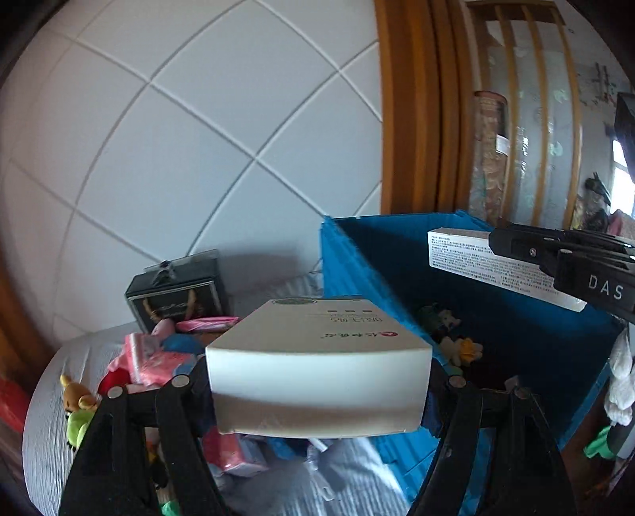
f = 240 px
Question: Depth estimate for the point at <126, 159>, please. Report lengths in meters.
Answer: Roughly 0.464 meters.

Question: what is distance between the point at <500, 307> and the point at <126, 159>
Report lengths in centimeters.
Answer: Roughly 101.4 centimeters.

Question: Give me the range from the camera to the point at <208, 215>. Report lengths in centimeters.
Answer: Roughly 64.9 centimeters.

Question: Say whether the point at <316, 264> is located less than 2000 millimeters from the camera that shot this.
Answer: Yes.

